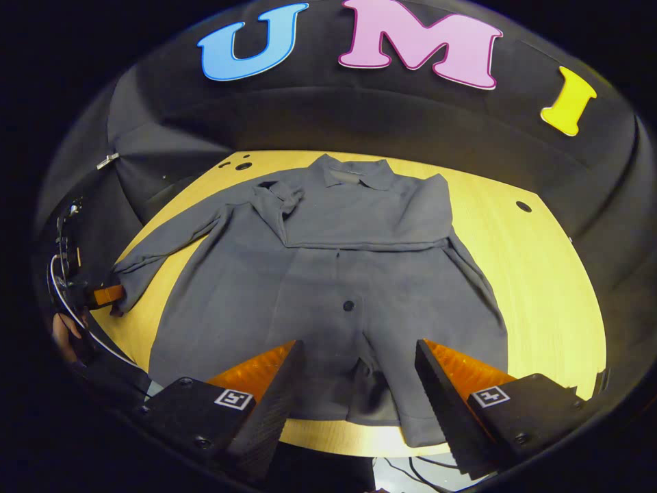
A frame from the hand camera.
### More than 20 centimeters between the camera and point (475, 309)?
yes

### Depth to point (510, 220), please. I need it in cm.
39.3 centimeters

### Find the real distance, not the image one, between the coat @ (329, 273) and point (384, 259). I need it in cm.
8.8 centimeters

